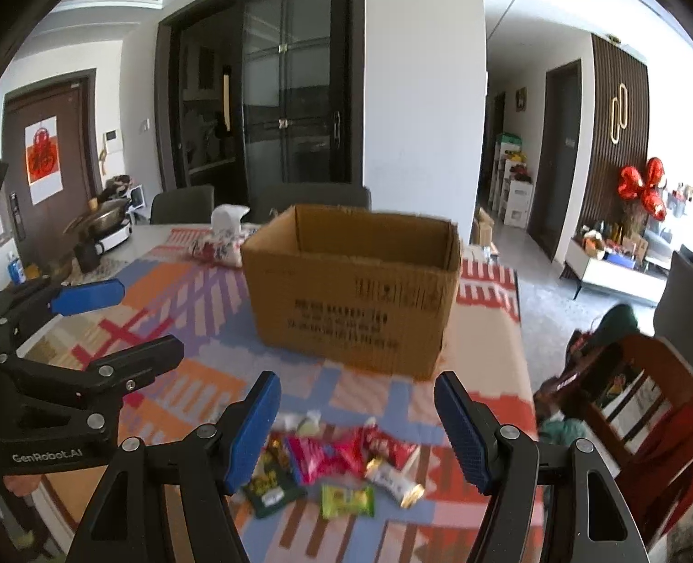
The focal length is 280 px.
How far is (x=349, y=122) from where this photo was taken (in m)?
1.30

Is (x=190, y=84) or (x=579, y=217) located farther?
(x=190, y=84)

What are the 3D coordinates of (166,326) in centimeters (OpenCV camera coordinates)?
(-30.9, 7.1, 40.7)

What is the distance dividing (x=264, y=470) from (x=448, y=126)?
57.25 inches

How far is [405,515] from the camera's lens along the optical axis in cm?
17.7

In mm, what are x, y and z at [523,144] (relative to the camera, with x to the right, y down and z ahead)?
(2404, -1949, 2993)

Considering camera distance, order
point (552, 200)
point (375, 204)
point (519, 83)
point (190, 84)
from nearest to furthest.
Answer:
point (375, 204) < point (190, 84) < point (552, 200) < point (519, 83)

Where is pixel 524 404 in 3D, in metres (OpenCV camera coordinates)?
(0.211, 0.144, 0.263)

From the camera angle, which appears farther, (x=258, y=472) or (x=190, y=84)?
(x=190, y=84)

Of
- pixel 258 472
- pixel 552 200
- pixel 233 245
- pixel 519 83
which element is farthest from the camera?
pixel 519 83

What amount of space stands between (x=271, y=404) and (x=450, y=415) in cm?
7.0

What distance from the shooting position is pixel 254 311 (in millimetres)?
341

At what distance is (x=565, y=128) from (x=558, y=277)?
1619 millimetres

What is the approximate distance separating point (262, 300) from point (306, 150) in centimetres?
144.5

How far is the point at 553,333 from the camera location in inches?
55.19

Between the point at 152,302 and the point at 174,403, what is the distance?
0.28 m

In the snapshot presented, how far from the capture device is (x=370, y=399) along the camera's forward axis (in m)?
0.29

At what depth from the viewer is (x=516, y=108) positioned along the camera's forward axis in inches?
121.86

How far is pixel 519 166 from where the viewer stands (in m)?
2.98

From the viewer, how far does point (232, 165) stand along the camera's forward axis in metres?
2.55

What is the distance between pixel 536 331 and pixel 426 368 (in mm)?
1583

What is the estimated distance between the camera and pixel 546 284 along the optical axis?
1.90 metres
